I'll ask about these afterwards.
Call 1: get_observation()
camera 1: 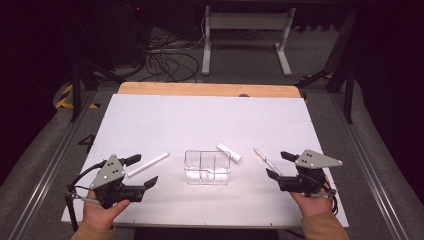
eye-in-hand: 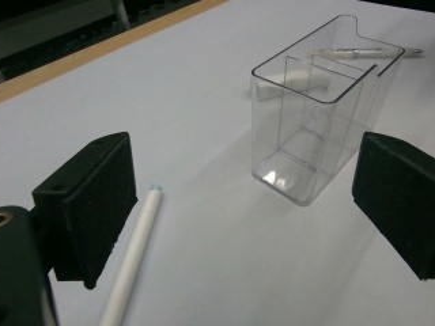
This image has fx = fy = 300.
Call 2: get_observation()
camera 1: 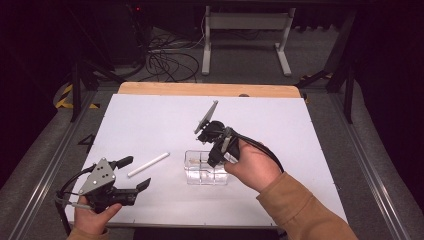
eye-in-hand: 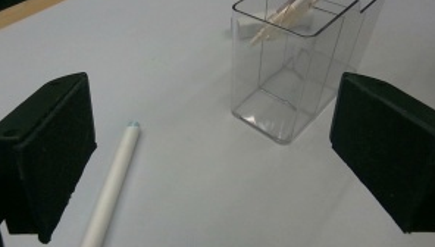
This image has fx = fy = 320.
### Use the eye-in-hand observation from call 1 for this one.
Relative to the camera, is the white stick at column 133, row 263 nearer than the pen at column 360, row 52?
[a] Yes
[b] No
a

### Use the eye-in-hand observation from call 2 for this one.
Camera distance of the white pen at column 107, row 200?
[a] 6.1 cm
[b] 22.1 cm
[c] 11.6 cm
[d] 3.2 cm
b

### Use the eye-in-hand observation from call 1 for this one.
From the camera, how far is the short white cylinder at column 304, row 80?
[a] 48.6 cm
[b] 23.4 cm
b

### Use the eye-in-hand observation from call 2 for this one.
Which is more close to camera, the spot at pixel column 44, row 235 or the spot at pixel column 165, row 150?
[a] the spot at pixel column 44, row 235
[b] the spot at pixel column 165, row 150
a

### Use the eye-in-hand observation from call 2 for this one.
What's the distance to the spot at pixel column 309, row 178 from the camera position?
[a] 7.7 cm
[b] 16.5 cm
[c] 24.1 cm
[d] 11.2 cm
c

